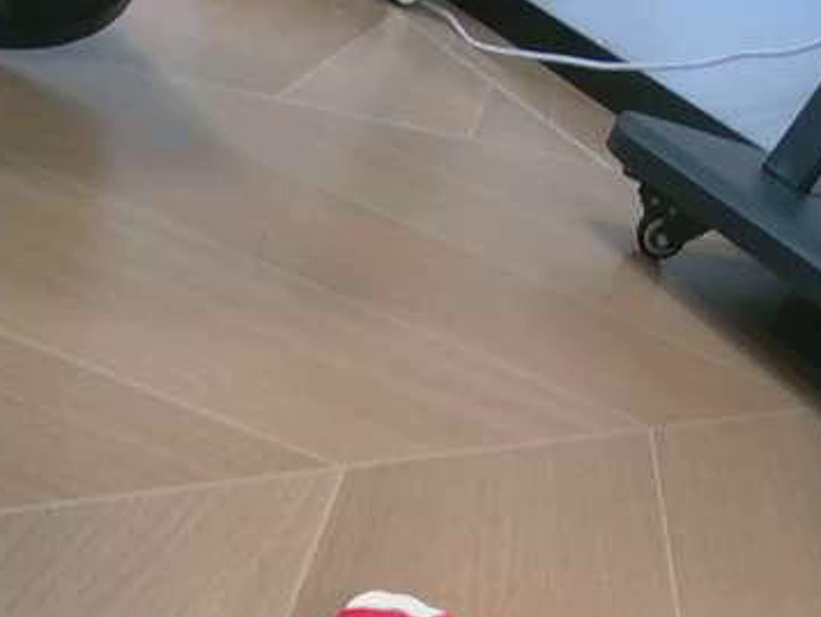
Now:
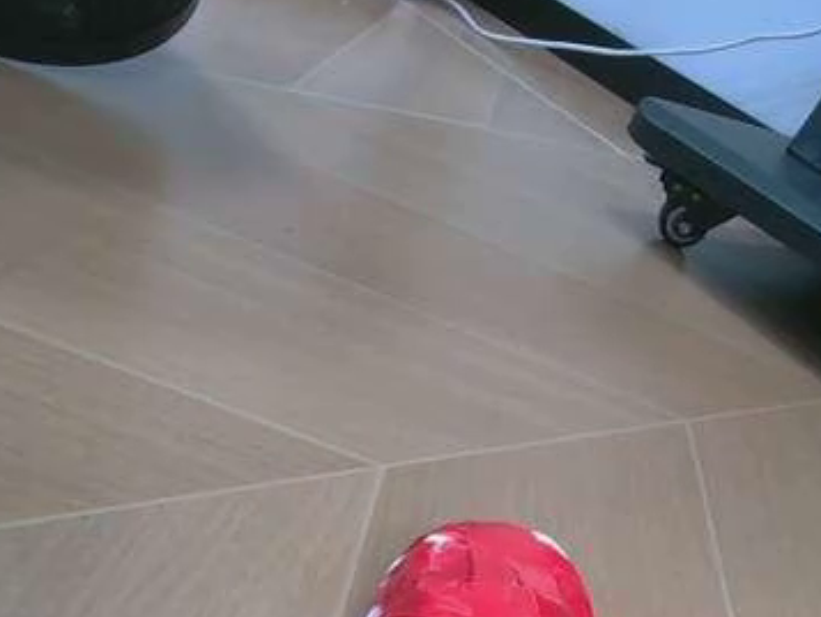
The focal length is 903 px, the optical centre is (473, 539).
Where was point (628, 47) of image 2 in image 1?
[619, 61]
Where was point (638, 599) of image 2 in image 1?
[587, 599]
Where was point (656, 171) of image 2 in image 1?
[635, 184]
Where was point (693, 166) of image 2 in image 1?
[671, 183]
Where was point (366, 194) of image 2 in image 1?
[346, 202]
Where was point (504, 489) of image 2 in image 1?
[463, 491]
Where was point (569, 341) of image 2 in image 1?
[538, 349]
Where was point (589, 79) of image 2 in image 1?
[578, 91]
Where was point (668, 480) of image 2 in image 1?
[626, 485]
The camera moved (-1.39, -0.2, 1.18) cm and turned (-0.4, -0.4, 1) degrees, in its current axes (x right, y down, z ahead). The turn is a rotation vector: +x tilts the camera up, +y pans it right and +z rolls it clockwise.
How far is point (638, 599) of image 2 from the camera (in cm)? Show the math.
In image 1: (587, 599)
Lens distortion: small
Without the rotation = (587, 599) rotated by (0.4, 0.4, -1) degrees = (594, 591)
Shift in x = 594 - 638 = -44 px
Pixels from centre = 594 - 473 = 121 px
Depth = (focal length * move right - pixels from centre * move ahead) / shift = (903 * (-1.39) - 121 * 1.18) / (-44) = (-1255.17 - 142.78) / (-44) = -1397.95 / (-44) = 31.8 cm
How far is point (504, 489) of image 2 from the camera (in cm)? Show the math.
In image 1: (463, 491)
Lens distortion: small
Without the rotation = (463, 491) rotated by (0.4, 0.4, -1) degrees = (468, 485)
Shift in x = 468 - 504 = -36 px
Pixels from centre = 468 - 473 = -5 px
Depth = (focal length * move right - pixels from centre * move ahead) / shift = (903 * (-1.39) - (-5) * 1.18) / (-36) = (-1255.17 - (-5.9)) / (-36) = -1249.27 / (-36) = 34.7 cm
